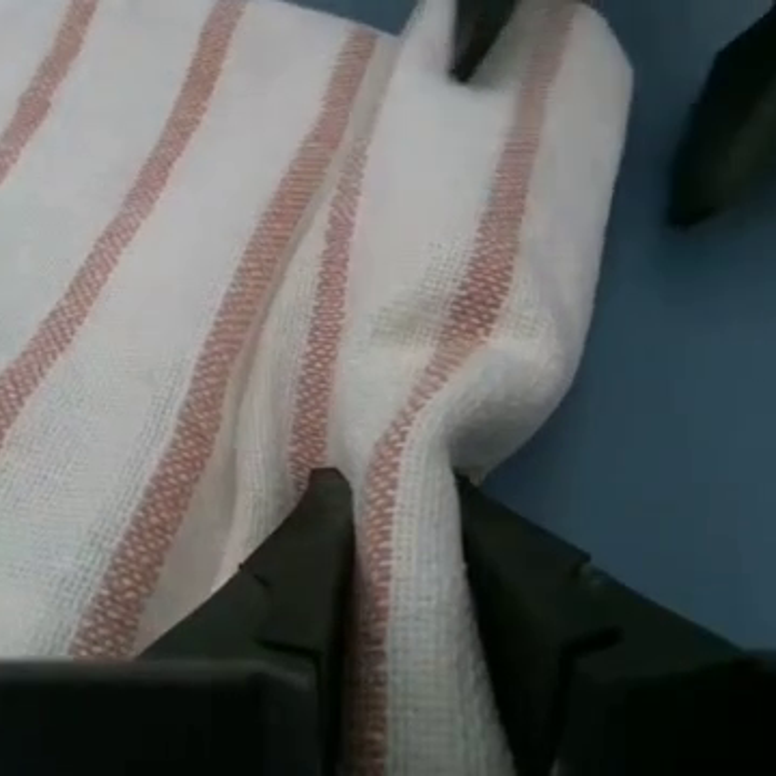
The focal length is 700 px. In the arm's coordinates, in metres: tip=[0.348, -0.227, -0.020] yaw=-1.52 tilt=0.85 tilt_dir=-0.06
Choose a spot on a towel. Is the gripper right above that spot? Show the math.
Towel: at (91, 259)
Where the gripper would land: (385, 518)
Gap right in the image: about -0.053 m
Gap up in the image: about 0.052 m
Image right, in the arm's axes = (cos(yaw), sin(yaw)) = (cos(-1.52), sin(-1.52)) = (0.051, -0.999)
Image up, in the arm's axes = (-sin(yaw), cos(yaw)) = (0.999, 0.051)
Move = gap right * image right + gap up * image up = -0.053 * (0.051, -0.999) + 0.052 * (0.999, 0.051) = (0.049, 0.056) m
Target = tip + move = (0.348, -0.227) + (0.049, 0.056) = (0.397, -0.171) m
Distance to move = sqrt(0.049^2 + 0.056^2) = 0.074 m
Lined up (within 0.02 m)? 0.074 >= 0.02, so no
